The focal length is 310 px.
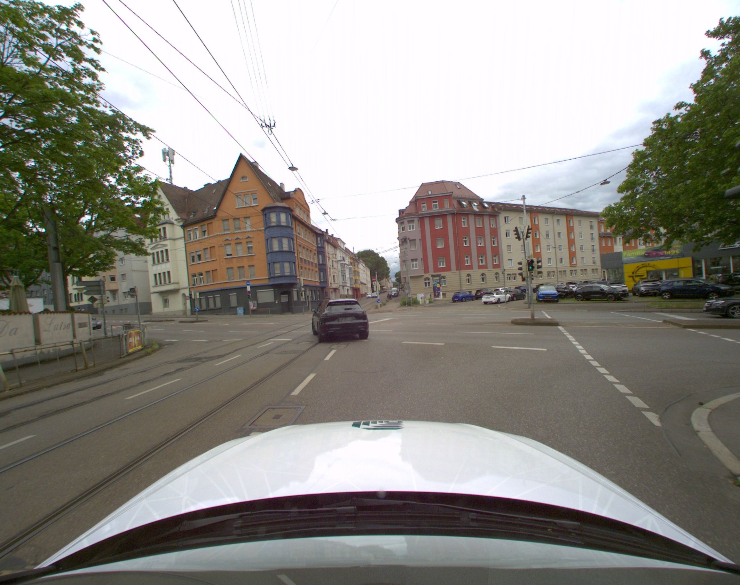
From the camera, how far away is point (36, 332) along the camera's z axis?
12.0m

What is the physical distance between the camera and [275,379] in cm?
649

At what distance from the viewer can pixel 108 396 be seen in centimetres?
637

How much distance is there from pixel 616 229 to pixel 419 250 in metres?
32.4

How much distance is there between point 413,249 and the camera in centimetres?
5337

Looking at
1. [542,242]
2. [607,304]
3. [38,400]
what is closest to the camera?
[38,400]

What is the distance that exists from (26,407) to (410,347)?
8.75 meters

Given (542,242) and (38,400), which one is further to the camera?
(542,242)

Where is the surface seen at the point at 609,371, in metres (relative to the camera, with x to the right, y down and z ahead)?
(4.93, 1.61, 6.28)

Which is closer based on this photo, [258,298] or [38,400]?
[38,400]

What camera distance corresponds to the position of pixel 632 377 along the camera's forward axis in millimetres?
5841

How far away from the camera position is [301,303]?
4728cm

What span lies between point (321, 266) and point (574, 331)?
51.4 metres

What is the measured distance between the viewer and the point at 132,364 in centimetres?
1042

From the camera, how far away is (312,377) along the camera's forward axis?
645 centimetres

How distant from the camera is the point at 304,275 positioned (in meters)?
50.5

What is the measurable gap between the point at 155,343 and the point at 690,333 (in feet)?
75.2

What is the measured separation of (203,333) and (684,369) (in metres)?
22.8

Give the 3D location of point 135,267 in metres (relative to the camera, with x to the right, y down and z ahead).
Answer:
(-40.69, -4.23, 54.34)

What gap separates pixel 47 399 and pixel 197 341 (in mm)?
10371

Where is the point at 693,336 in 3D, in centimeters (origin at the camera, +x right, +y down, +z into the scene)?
(1056, 142, 1000)

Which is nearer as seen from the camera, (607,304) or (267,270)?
(607,304)

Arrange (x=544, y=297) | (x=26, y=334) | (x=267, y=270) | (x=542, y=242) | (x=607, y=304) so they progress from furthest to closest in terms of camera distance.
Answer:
1. (x=542, y=242)
2. (x=267, y=270)
3. (x=544, y=297)
4. (x=607, y=304)
5. (x=26, y=334)
